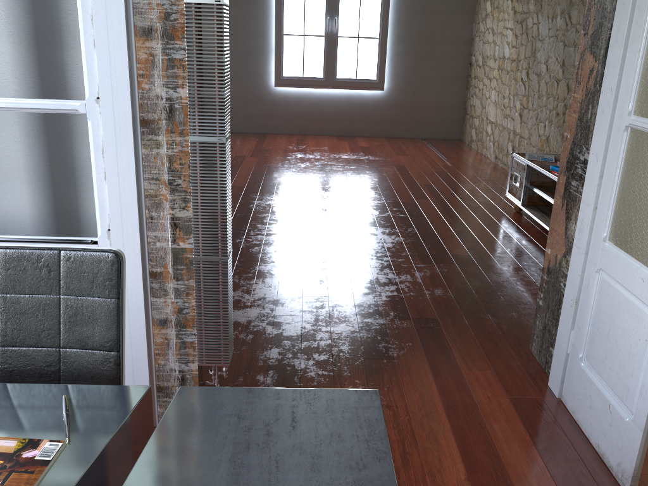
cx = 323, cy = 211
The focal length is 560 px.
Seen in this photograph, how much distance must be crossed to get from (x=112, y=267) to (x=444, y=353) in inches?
70.9

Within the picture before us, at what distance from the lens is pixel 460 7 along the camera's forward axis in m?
7.87

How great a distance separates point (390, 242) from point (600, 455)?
221cm

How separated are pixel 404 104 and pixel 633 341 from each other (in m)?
6.72

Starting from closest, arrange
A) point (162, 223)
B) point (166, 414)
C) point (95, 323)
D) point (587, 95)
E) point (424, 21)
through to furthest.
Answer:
point (166, 414) → point (95, 323) → point (162, 223) → point (587, 95) → point (424, 21)

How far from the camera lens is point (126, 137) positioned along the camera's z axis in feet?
5.70

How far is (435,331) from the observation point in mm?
2824

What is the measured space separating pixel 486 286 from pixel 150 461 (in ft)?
8.85

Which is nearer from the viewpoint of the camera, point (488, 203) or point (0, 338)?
point (0, 338)

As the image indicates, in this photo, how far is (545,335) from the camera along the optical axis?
2514mm

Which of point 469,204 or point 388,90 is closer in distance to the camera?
point 469,204

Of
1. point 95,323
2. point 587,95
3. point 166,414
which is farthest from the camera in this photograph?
point 587,95

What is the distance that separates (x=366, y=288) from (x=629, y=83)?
183 centimetres

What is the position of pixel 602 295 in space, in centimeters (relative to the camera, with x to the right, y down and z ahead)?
(101, 30, 204)

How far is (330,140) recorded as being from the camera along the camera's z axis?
7906mm

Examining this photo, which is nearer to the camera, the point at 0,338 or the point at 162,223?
the point at 0,338

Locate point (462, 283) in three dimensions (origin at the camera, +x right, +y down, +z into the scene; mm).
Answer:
(841, 435, 3406)

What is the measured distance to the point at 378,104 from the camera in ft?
27.0

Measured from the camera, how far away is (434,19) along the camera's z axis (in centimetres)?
791

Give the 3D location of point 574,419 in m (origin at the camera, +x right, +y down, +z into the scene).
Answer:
(0.98, 0.82, 2.20)

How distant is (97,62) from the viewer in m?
1.67

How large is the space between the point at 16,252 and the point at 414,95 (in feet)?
24.4

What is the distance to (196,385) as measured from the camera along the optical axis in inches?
79.3
